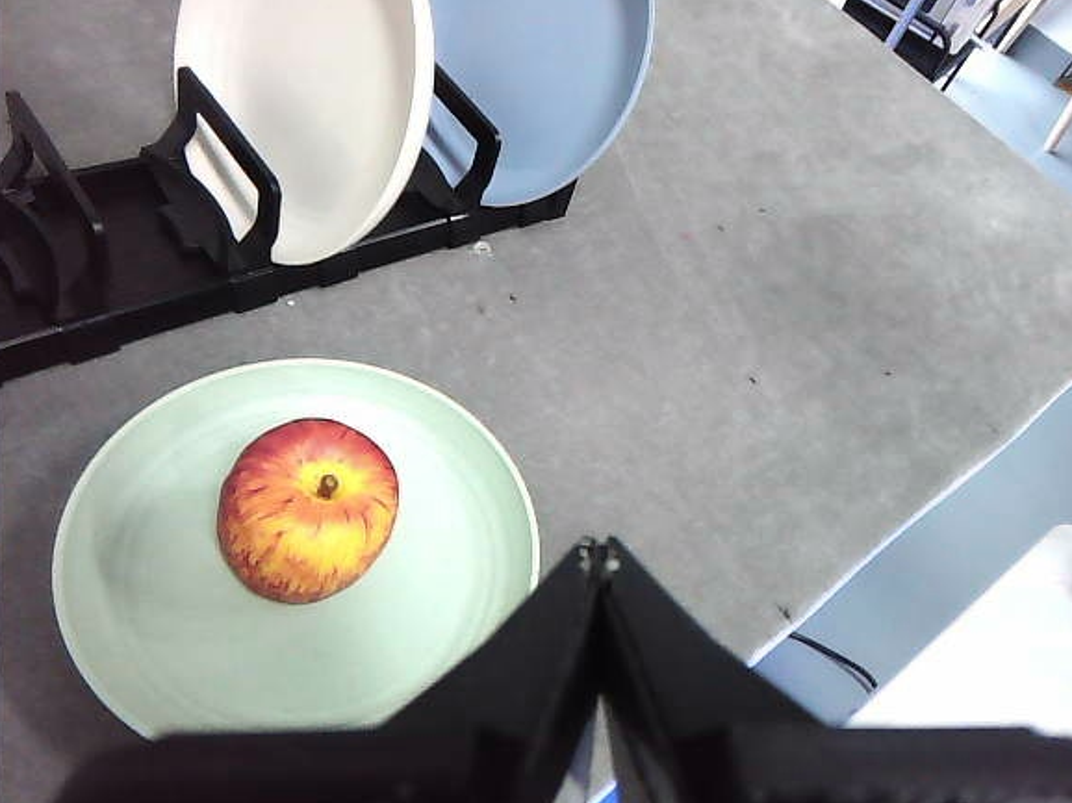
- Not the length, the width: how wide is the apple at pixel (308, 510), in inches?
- Around 2.7 in, I'd say.
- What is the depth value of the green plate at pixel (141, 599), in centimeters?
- Around 35.3 cm.
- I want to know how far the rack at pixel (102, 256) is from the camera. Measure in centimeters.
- The depth is 38.6 cm.
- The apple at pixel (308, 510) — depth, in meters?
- About 0.331 m.
